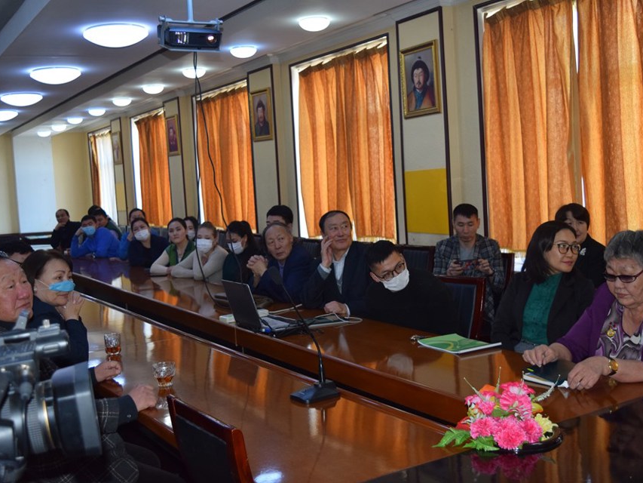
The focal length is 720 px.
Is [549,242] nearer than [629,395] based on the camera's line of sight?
No

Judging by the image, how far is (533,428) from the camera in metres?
1.72

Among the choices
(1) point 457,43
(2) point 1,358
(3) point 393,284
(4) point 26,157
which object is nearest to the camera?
(2) point 1,358

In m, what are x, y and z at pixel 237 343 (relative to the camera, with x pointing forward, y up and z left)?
(3.57, -0.50, 0.41)

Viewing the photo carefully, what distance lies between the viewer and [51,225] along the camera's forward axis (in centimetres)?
1414

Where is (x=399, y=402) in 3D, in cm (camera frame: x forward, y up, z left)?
(249, -55, -27)

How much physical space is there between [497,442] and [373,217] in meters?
4.88

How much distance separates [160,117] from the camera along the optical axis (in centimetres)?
1081

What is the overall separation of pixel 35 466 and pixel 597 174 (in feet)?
12.5

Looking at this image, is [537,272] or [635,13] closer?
[537,272]

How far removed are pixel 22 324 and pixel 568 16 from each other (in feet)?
14.6

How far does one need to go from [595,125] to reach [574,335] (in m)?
2.35

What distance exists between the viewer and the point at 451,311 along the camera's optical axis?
10.9 ft

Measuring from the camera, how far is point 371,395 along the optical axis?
269 cm

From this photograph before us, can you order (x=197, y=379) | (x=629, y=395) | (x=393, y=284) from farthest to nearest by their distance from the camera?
(x=393, y=284) > (x=197, y=379) > (x=629, y=395)

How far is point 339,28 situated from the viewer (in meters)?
6.25

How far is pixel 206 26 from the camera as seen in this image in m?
3.94

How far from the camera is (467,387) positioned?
2348 mm

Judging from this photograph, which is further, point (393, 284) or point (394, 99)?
point (394, 99)

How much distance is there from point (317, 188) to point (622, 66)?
3.58 m

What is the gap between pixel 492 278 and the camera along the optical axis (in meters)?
4.70

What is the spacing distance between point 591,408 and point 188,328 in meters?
2.97

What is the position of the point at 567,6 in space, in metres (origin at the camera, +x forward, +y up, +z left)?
(4.66, 1.51, -1.59)
